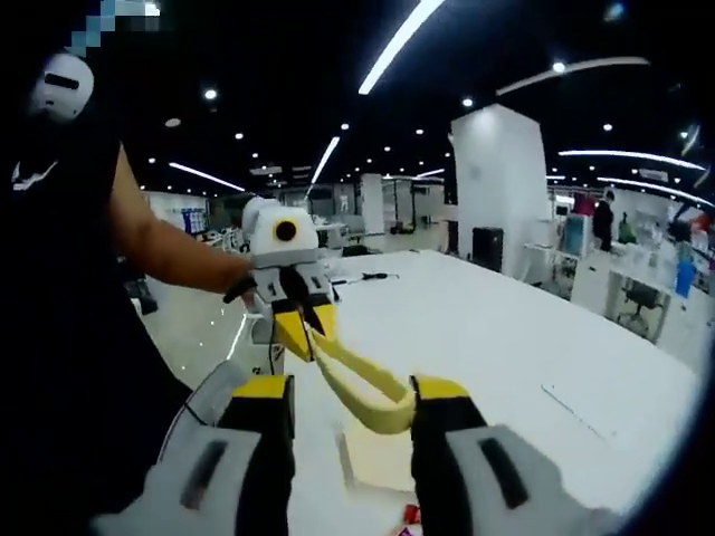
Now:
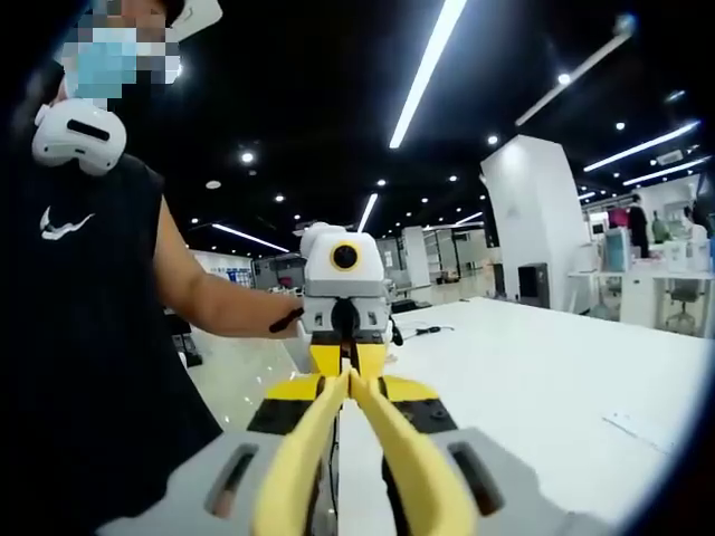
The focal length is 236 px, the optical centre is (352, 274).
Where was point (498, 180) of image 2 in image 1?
[467, 142]
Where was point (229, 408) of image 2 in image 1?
[184, 354]
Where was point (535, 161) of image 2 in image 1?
[509, 132]
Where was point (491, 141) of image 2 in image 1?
[465, 103]
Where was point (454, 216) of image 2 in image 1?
[415, 168]
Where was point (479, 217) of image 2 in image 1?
[441, 173]
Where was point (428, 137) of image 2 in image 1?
[400, 89]
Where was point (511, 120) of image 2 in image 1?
[491, 88]
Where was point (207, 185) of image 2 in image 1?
[166, 123]
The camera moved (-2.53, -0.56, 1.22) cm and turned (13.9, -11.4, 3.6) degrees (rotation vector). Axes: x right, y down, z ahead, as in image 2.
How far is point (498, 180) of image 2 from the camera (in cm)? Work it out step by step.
Match in image 1: (467, 142)
Lens distortion: too large to triangulate
Depth by eye ≈ 275.8 cm
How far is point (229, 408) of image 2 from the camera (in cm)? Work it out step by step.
Match in image 1: (184, 354)
Lens distortion: too large to triangulate
Depth by eye ≈ 194.0 cm
